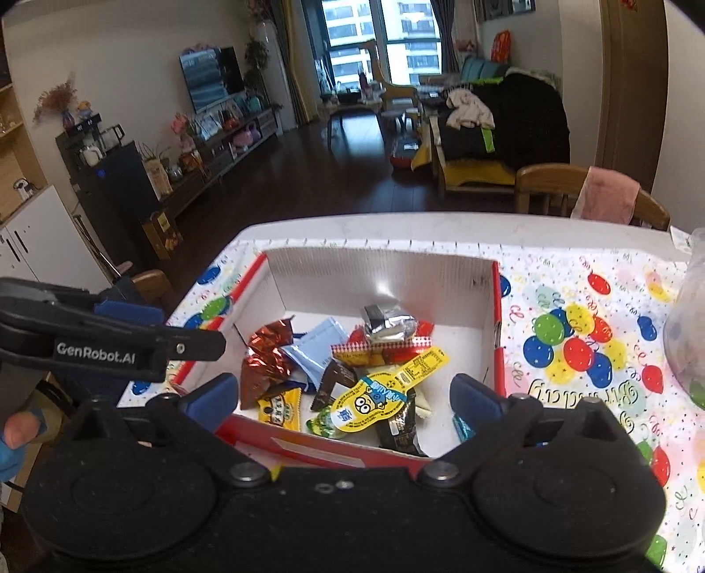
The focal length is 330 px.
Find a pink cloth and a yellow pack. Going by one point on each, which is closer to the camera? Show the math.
Pink cloth: pixel (608, 194), depth ≈ 59.2 cm
Yellow pack: pixel (378, 396), depth ≈ 29.1 cm
Compare the depths: 29.1 < 59.2
Answer: yellow pack
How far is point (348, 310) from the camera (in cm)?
43.6
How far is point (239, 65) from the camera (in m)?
3.327
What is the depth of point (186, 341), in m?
0.161
